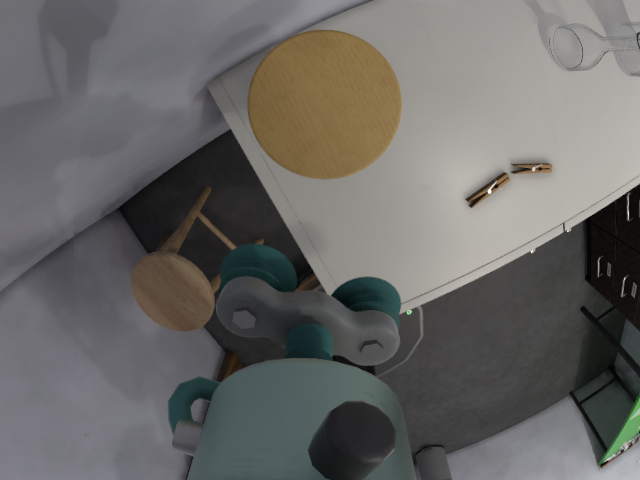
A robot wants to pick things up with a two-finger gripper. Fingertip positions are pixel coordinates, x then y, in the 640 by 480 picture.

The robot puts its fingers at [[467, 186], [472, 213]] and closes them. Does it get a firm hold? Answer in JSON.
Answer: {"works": true}

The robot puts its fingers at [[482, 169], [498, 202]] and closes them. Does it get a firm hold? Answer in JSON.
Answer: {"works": true}

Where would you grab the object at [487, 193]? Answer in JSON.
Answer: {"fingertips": [[482, 178], [492, 198]]}

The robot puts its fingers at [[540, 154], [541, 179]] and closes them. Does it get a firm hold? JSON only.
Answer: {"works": true}

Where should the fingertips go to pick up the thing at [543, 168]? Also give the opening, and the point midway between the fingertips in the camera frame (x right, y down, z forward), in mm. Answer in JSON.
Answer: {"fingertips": [[530, 181], [531, 155]], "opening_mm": 38, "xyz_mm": [300, -102, 367]}

